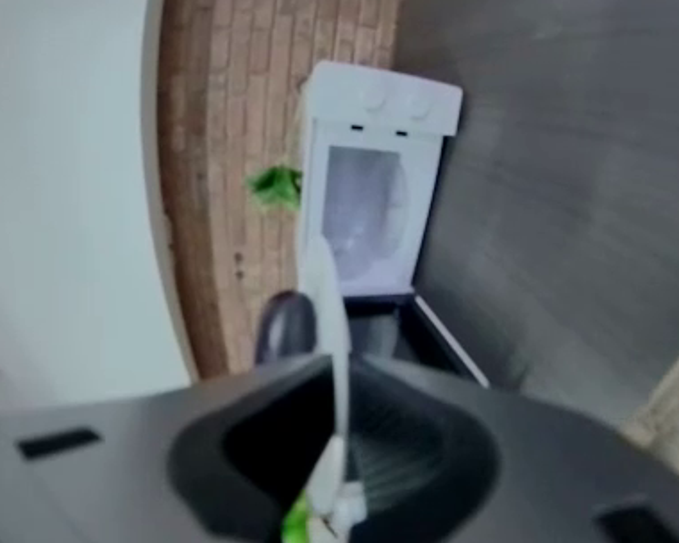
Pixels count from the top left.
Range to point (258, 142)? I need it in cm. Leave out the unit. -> 68.9
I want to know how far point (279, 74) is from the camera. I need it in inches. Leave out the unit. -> 23.5
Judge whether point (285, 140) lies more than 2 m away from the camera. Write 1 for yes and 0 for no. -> 0
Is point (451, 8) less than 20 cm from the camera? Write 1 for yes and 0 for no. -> 0
